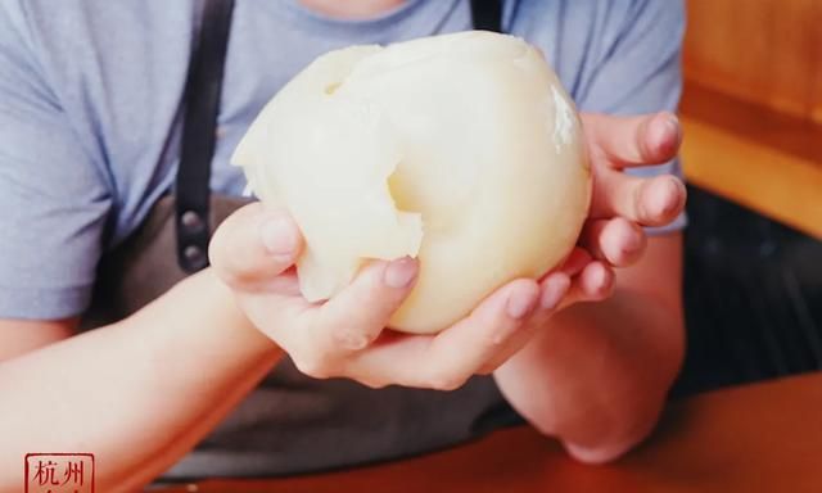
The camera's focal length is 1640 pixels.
**Question:** Work out how far the large peeled egg is from the camera's viewpoint. (in meters) Number only.
**Answer:** 0.711

**Question:** Depth reading at the spot at (498, 0), in meters? Number only.
**Answer:** 1.017

**Question:** Say the depth of the spot at (234, 130). (in meters) Number only.
**Answer:** 0.980

**Question:** From the camera, how far is the spot at (5, 420), in meters? Number only.
**Answer:** 0.854

